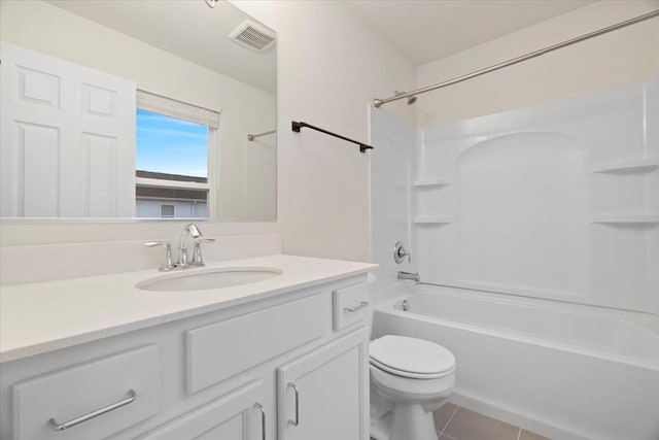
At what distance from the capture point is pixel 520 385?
5.03 feet

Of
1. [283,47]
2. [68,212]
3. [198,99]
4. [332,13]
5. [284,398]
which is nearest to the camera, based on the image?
[284,398]

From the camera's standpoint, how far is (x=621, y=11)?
75.6 inches

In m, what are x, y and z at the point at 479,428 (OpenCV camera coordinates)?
(0.76, 1.06, 1.55)

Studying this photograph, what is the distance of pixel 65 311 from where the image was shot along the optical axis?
558 mm

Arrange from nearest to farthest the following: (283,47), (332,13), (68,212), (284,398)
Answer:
(284,398) → (68,212) → (283,47) → (332,13)

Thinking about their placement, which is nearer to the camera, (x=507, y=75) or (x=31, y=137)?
(x=31, y=137)

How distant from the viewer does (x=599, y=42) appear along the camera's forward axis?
2.00m

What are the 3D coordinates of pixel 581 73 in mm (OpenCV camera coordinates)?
(1715, -996, 2062)

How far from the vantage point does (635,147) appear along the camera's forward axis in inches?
73.0

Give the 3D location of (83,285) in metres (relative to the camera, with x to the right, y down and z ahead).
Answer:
(-0.63, 0.17, 0.77)

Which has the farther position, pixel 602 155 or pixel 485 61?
pixel 485 61

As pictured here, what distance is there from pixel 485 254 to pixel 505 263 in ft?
0.48

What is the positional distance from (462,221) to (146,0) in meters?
2.38

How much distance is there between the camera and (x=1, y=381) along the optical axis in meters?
0.40

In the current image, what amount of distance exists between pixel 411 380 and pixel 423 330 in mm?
553

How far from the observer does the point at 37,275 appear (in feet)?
2.67

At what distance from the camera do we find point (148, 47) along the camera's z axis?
106 cm

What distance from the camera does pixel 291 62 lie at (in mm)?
1545

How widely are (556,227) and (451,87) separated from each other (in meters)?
1.39

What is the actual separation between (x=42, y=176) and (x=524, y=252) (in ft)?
8.69

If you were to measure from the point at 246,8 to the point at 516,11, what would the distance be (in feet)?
6.01

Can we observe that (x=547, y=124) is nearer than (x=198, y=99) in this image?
No
